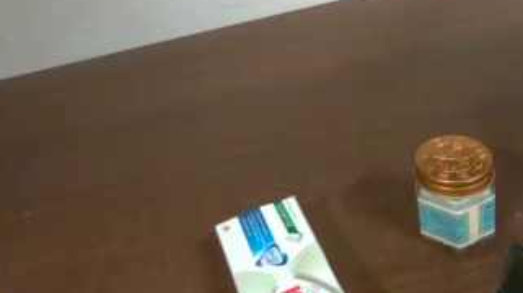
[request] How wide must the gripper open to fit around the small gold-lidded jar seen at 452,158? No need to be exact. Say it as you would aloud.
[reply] thirty-nine millimetres
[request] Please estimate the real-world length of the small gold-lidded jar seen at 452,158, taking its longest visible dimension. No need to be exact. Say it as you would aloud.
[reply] sixty millimetres
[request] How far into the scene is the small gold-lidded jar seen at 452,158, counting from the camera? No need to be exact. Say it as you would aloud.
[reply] two hundred seventy-eight millimetres
